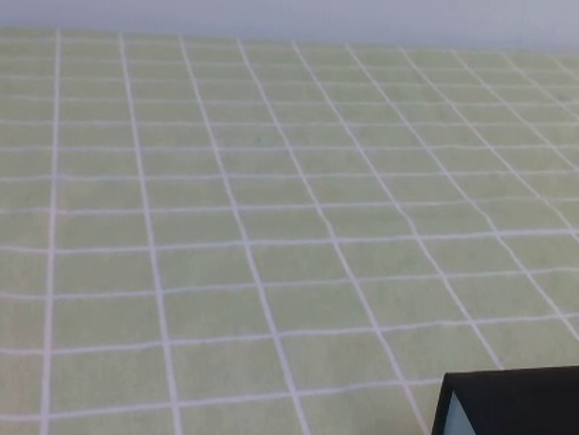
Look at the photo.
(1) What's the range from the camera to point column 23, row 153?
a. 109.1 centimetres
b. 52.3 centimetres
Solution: b.
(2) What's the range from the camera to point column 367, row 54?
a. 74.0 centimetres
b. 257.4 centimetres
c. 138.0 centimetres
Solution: a.
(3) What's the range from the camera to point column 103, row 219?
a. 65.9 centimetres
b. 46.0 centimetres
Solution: b.
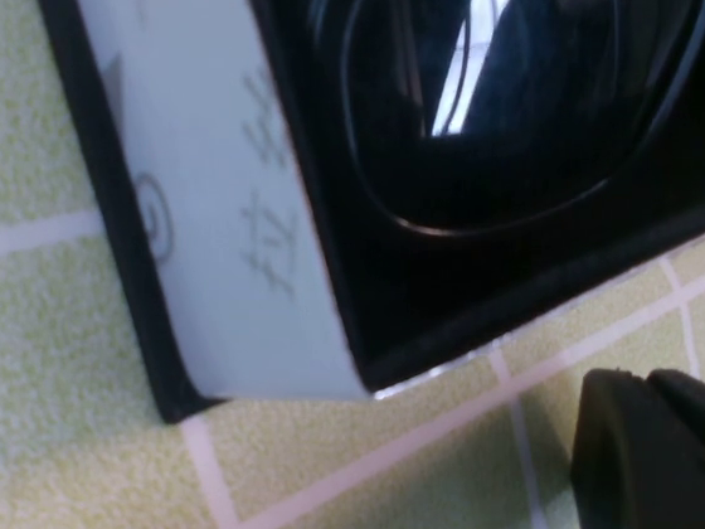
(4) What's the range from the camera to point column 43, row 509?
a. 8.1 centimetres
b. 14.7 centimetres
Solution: a.
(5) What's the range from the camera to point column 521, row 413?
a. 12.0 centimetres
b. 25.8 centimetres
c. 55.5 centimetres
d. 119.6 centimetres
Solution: a.
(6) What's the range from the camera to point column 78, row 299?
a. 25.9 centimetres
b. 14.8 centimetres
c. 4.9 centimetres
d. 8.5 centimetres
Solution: d.
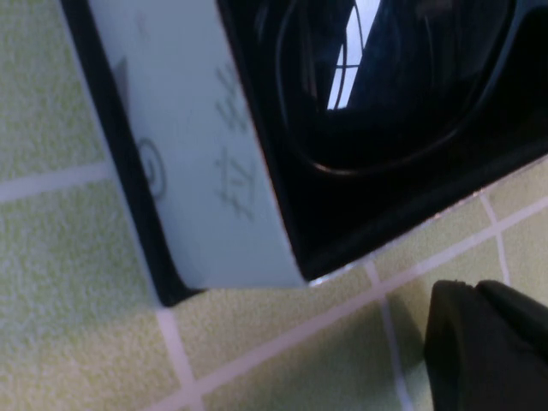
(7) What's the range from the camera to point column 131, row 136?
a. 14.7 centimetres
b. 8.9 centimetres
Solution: b.
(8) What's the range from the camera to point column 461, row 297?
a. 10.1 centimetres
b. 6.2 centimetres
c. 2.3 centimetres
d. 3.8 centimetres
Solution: a.
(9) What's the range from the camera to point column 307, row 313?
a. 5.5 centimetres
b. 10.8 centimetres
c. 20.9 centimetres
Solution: b.
